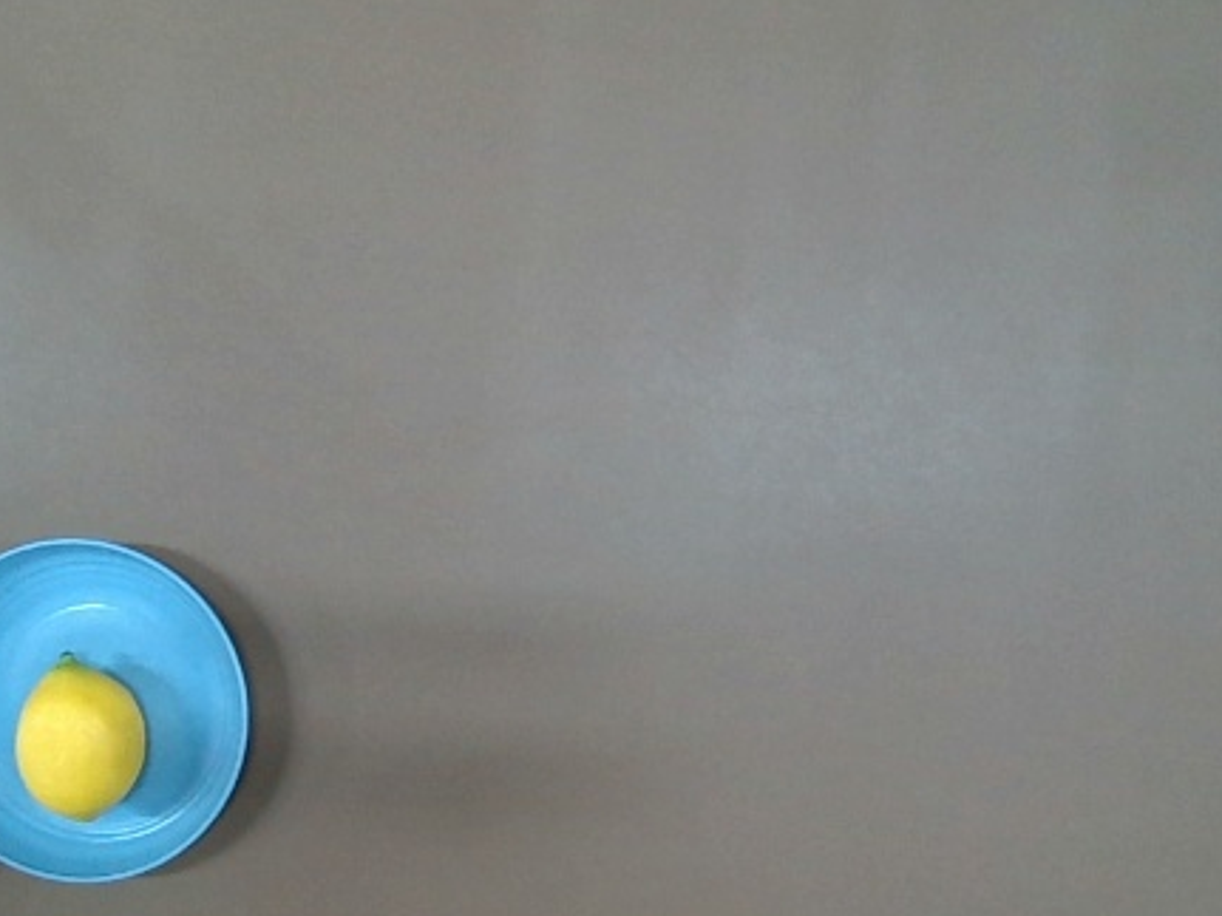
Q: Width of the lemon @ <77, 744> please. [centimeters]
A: ~7.0 centimeters
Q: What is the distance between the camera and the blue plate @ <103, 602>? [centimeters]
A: ~63.7 centimeters
